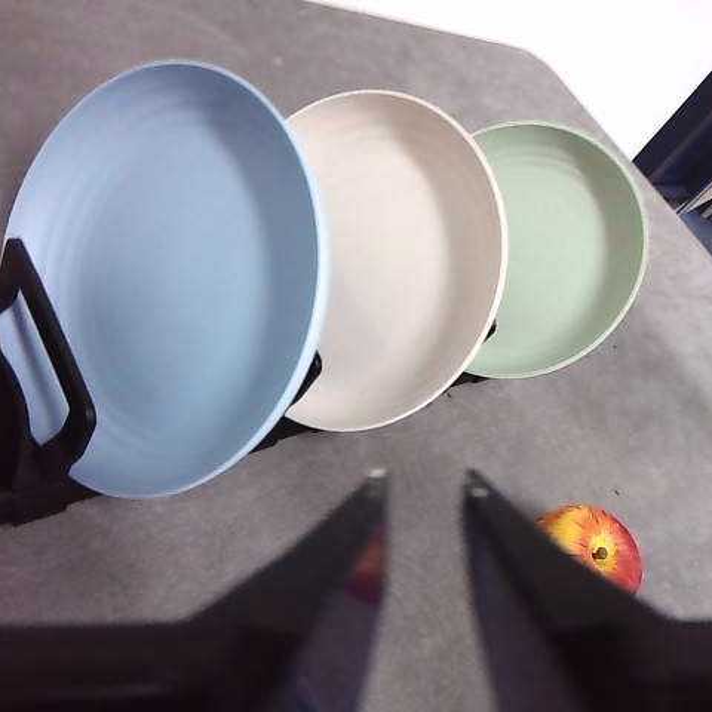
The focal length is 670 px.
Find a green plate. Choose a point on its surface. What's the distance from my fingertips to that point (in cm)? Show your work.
Where the fingertips would meet: at (426, 492), depth ≈ 13.3 cm
Green plate: at (571, 200), depth ≈ 52.8 cm
Forward = object depth − fingertip depth = 52.8 − 13.3 = 39.5 cm
Right of the fingertips ≈ 11.4 cm
Down from the fingertips ≈ -14.9 cm
Straight-line distance = √(forward² + right² + down²) = √(39.5² + 11.4² + (-14.9)²) = 43.7 cm
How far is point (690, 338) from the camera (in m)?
0.812
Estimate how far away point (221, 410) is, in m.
0.312
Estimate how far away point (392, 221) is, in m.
0.410
